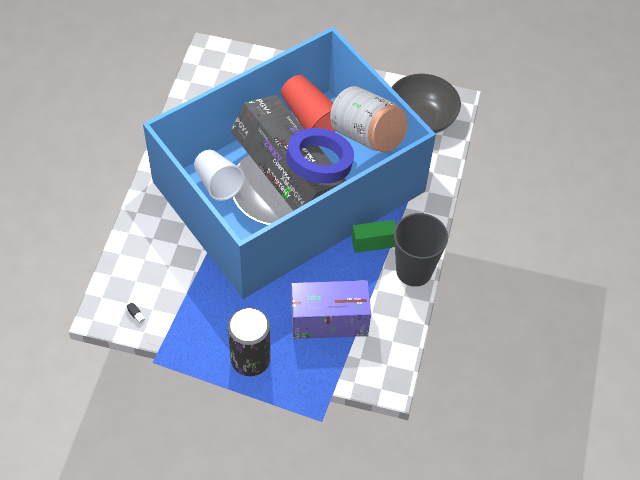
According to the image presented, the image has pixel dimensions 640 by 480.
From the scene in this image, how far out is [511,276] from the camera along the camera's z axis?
2.882 m

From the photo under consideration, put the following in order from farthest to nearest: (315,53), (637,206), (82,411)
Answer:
(637,206), (82,411), (315,53)

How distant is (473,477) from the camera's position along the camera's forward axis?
8.480 ft

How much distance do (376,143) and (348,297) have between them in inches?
10.55

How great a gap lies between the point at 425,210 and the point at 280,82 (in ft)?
1.162

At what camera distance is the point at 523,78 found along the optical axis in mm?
3247

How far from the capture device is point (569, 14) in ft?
11.123

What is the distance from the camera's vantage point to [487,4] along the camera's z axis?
3403 mm

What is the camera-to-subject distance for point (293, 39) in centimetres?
330.4

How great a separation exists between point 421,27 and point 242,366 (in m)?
1.812

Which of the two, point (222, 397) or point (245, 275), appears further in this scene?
point (222, 397)

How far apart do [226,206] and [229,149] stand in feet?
0.423

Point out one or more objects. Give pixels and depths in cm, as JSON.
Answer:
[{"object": "jar", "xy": [368, 119], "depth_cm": 187.4}, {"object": "cup", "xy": [419, 243], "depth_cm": 193.4}]

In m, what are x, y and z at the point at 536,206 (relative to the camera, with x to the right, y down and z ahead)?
(0.584, -0.090, 3.003)

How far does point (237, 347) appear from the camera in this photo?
68.87 inches

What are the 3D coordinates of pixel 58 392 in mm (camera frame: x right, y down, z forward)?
(-628, 366, 2671)

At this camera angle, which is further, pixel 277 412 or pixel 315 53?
pixel 277 412

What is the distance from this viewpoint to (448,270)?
113.63 inches
